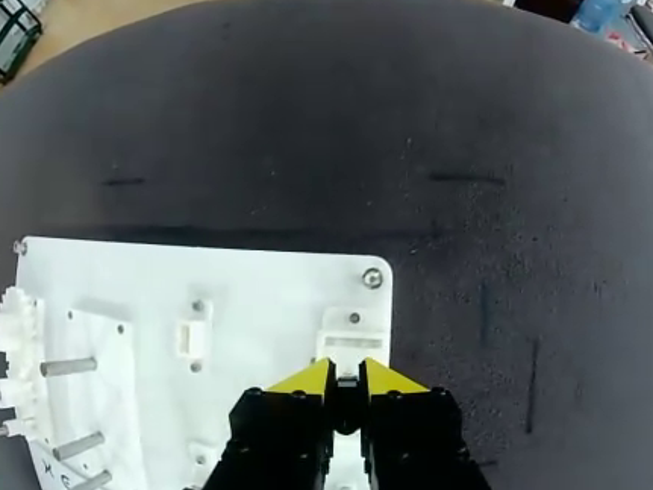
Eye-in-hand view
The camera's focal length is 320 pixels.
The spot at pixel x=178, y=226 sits 171mm from the camera.
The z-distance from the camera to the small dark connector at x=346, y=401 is 100mm.
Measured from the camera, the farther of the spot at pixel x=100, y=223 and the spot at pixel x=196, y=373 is the spot at pixel x=100, y=223.
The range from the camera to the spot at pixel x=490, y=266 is 150mm.
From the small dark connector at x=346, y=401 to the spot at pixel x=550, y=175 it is 170mm.
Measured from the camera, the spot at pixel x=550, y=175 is 156mm away.
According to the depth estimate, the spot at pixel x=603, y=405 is 124mm from the camera.
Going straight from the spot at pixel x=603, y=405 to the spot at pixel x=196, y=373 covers 242mm.
